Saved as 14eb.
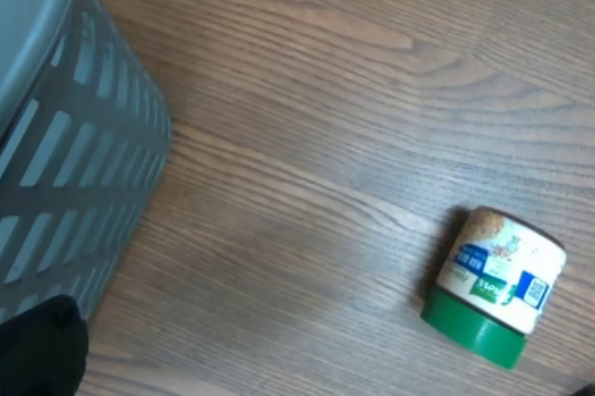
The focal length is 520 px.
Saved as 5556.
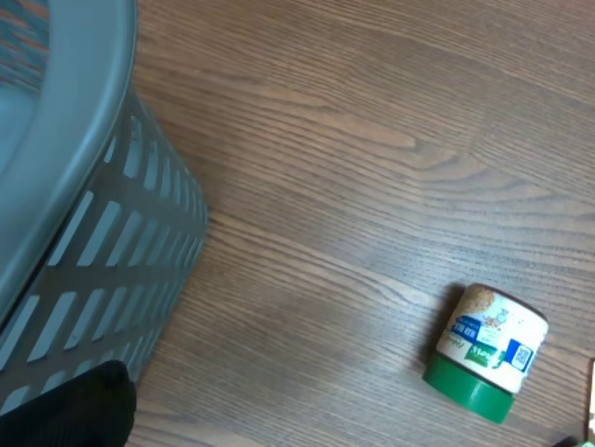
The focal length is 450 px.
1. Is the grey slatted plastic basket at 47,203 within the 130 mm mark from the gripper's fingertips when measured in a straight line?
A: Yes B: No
A
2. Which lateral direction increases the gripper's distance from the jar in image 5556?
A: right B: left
B
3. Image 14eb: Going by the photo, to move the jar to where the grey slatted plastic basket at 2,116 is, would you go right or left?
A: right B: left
B
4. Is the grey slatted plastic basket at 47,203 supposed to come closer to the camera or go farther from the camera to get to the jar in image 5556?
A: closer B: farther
B
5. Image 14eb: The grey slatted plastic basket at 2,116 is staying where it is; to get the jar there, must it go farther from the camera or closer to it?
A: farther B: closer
B
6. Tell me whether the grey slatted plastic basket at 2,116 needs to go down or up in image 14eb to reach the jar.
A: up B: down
B
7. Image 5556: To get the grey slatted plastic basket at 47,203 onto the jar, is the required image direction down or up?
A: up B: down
B
